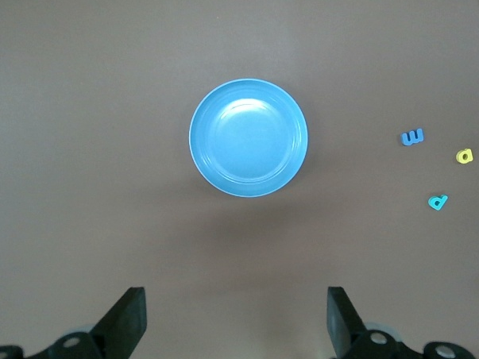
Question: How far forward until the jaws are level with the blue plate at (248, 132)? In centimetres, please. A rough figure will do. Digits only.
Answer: 38

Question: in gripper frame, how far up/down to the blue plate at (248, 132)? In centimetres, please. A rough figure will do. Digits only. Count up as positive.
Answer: 11

